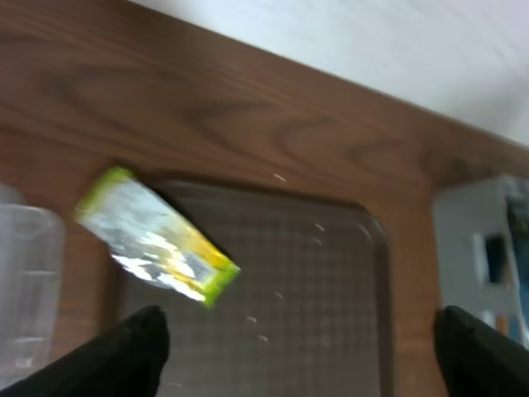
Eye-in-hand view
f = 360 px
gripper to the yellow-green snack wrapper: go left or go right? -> Left.
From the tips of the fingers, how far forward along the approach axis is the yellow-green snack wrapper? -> 16.6 centimetres.
